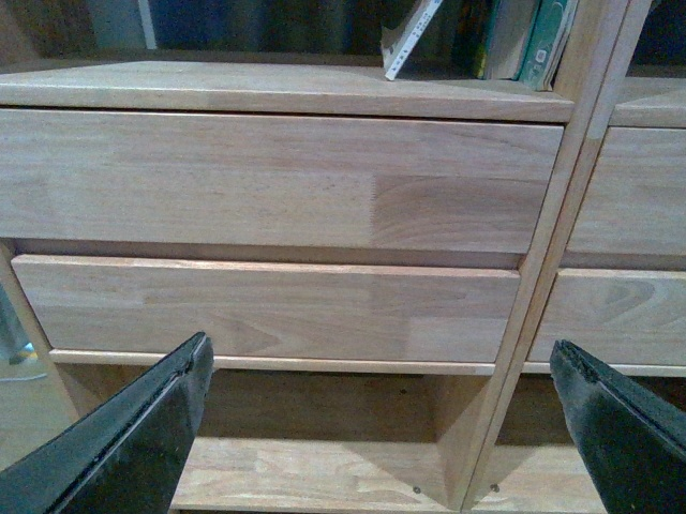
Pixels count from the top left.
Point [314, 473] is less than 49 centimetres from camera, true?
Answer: no
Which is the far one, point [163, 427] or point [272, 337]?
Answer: point [272, 337]
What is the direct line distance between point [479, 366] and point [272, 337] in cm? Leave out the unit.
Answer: 26.1
